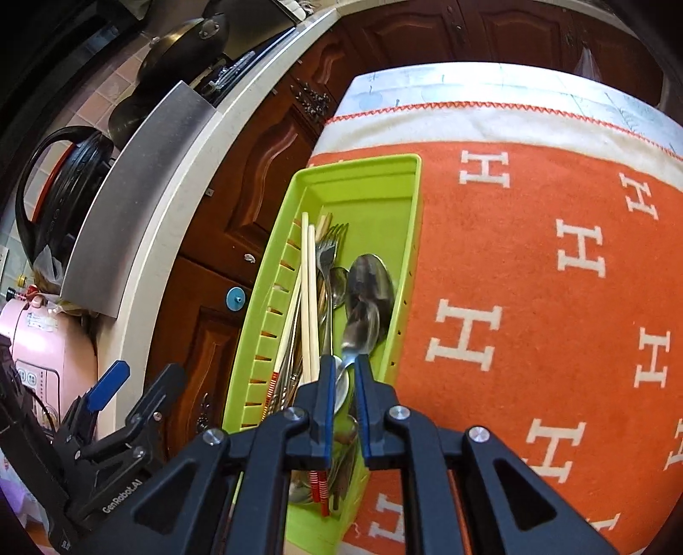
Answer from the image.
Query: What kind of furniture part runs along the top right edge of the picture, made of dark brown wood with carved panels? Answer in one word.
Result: Cabinets
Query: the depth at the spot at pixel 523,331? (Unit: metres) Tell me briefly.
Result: Estimated at 0.143 meters.
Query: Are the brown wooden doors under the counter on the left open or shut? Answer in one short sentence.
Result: The brown wooden doors are shut.
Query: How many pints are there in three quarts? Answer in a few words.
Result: Six pints
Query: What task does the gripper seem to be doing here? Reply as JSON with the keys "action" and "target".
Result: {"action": "picking up or sorting", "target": "utensils"}
